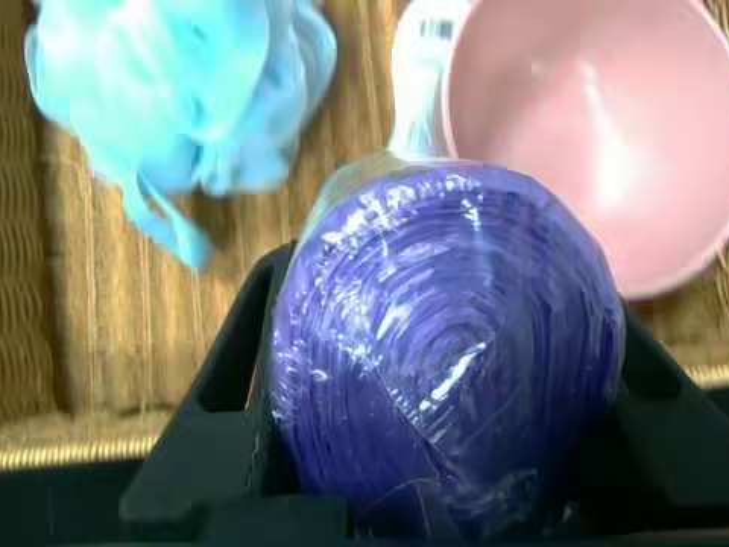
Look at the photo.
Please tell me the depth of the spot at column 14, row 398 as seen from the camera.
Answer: Approx. 0.249 m
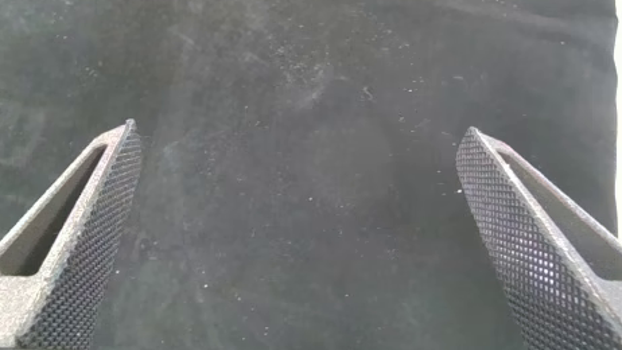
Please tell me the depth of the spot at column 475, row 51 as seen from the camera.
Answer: Approx. 0.376 m
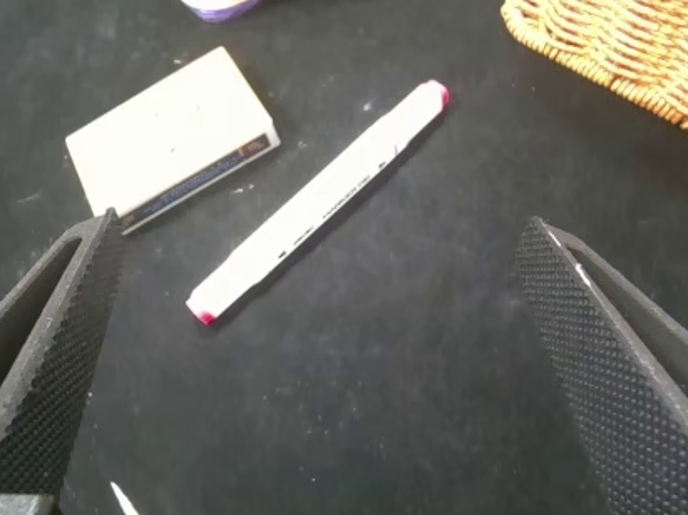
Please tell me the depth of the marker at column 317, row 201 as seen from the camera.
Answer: Approx. 0.237 m
